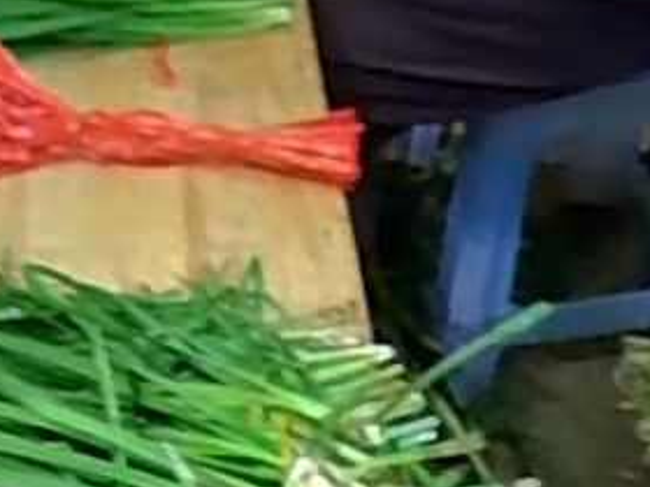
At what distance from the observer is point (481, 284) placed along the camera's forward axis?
6.006ft

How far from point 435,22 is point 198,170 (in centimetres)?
47.6

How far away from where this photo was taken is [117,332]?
762 mm

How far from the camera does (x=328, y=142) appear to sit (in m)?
1.040

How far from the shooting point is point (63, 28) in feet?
3.841

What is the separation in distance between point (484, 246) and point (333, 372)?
1064 mm

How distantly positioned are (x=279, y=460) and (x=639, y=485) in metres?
1.102

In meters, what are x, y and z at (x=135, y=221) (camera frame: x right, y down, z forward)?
(-0.143, -0.017, 1.021)

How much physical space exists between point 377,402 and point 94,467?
0.193 meters

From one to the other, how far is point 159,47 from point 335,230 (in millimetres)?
276

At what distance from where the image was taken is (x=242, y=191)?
3.428ft

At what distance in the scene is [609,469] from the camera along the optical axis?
1.734 m

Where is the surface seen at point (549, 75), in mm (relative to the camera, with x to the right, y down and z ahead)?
(237, -179, 1507)

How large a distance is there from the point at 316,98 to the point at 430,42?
320 mm

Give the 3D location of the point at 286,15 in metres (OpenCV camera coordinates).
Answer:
(-0.036, -0.205, 1.239)

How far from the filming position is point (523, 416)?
1.772 m

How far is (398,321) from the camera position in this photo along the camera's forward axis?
1817mm

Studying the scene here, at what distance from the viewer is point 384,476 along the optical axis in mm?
728
